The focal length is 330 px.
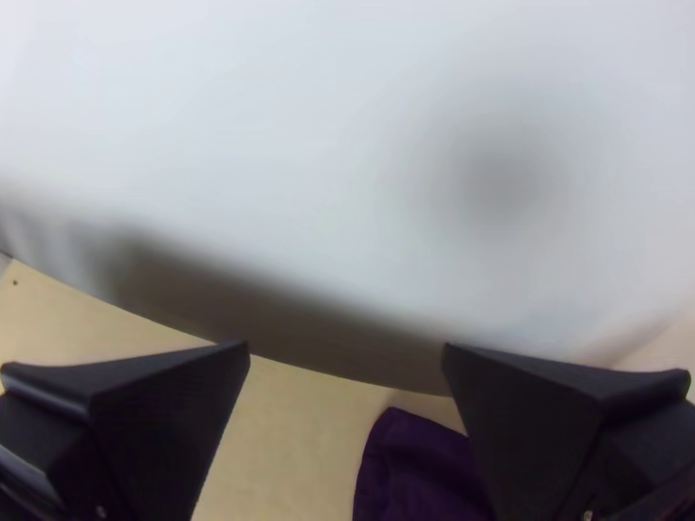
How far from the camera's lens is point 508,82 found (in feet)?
0.97

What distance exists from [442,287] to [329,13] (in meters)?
0.45

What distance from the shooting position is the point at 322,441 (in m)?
0.31

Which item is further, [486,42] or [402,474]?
[402,474]

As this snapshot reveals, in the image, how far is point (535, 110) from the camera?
1.036ft

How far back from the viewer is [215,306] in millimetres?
607

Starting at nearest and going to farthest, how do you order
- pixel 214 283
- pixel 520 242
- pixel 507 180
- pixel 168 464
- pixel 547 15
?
pixel 168 464 < pixel 547 15 < pixel 507 180 < pixel 520 242 < pixel 214 283

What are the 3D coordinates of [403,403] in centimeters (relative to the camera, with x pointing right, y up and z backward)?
(7.1, -17.9, -38.6)

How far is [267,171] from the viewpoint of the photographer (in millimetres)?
398

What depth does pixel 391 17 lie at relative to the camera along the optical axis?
0.26m

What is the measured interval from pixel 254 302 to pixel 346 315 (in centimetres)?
17.1

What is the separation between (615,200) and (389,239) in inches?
14.67

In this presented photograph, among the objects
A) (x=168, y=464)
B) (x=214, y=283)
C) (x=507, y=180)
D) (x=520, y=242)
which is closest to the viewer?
(x=168, y=464)

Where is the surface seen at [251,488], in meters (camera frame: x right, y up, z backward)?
(-0.088, -0.208, -0.243)

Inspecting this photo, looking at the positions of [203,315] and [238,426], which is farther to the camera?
[203,315]

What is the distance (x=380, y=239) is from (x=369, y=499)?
0.34 meters

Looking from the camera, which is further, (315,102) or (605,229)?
(605,229)

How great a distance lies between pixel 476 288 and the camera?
21.57 inches

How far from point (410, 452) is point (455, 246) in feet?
0.97

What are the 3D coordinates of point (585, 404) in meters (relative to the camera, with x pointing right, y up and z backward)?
(0.044, -0.026, -0.045)

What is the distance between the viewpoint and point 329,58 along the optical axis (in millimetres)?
296

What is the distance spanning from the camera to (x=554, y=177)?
0.38 m

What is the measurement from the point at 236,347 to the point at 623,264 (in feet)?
2.29
